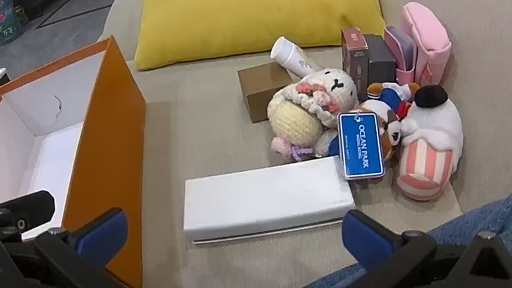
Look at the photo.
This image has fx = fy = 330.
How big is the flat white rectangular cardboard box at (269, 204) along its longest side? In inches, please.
6.1 in
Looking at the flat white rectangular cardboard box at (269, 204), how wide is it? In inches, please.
2.4 in
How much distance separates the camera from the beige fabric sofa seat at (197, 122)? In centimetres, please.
43.5 cm
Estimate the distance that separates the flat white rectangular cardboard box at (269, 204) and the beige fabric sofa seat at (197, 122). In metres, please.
0.180 m
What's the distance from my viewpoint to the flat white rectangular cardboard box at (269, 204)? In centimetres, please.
29.5 cm
